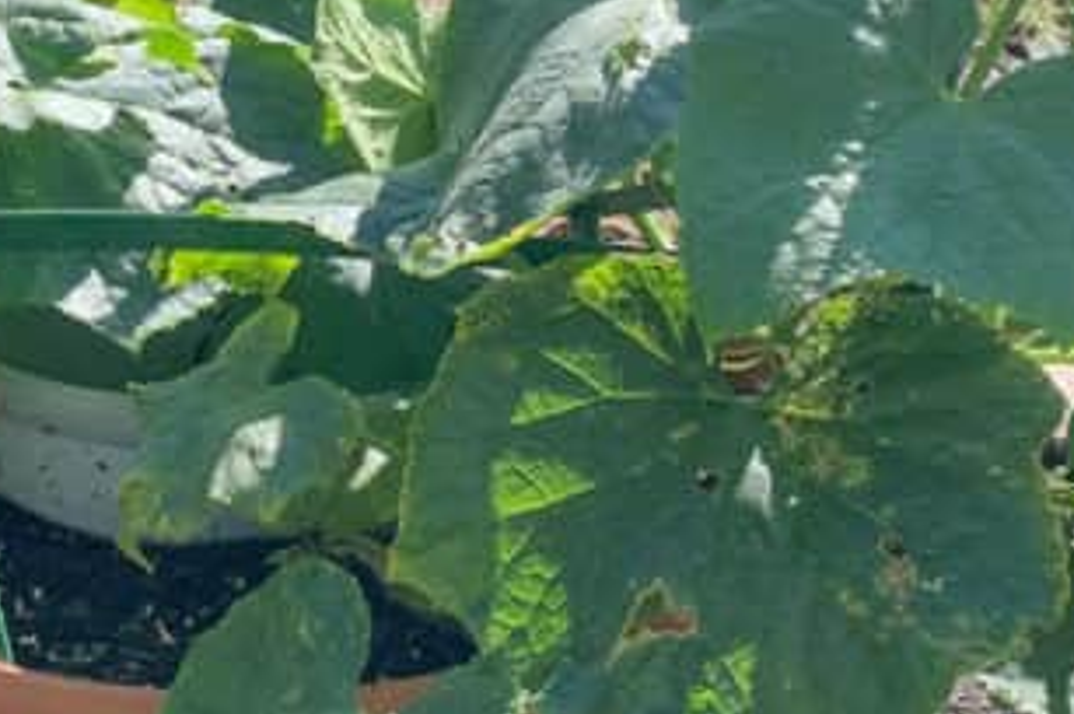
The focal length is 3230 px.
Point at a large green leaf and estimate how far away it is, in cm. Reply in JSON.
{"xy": [729, 540], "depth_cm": 93.6}
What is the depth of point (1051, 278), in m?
0.84
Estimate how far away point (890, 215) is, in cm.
86.1
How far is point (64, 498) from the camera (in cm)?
119.1
